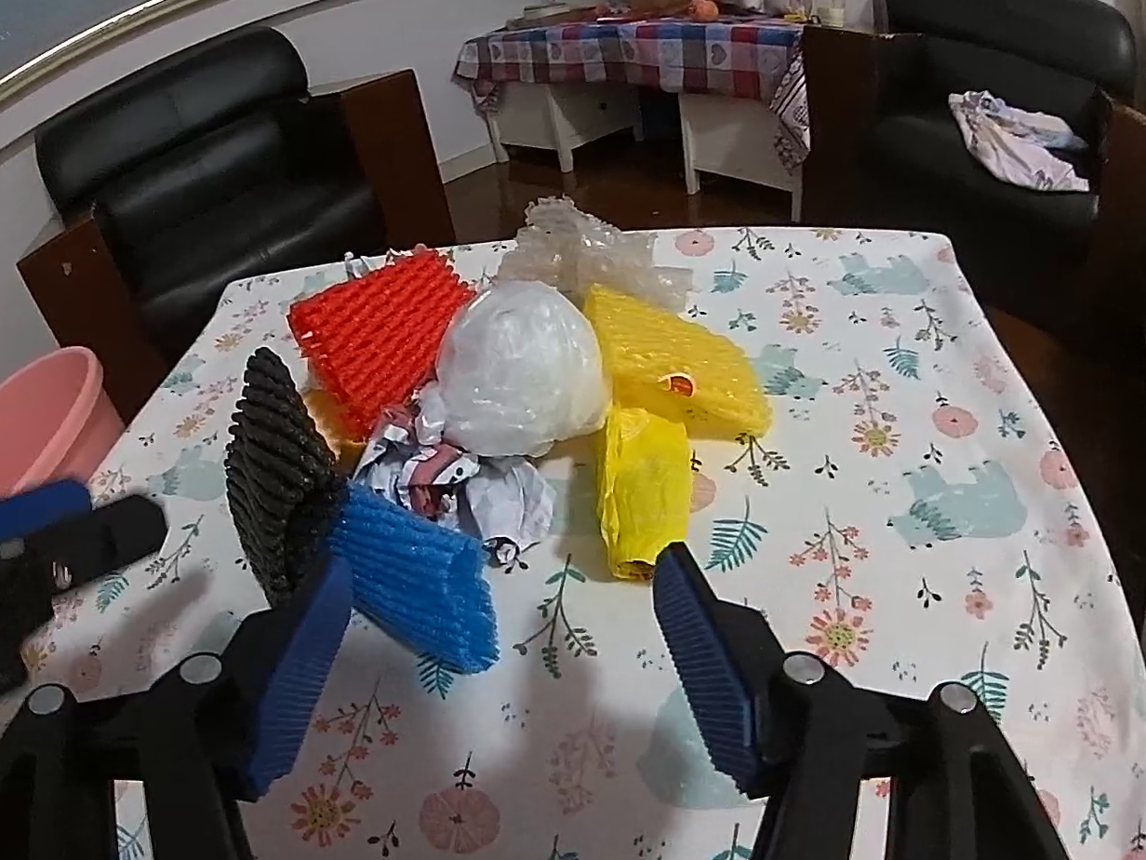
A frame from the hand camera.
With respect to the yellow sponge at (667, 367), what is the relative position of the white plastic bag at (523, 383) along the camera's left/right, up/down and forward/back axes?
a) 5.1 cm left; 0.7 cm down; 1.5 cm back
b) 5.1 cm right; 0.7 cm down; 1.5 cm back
a
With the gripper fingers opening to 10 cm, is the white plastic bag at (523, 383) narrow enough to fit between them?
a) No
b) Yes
b
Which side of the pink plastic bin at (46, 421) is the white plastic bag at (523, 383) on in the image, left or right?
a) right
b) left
a
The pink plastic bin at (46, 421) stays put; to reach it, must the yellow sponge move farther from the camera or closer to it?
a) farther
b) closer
a
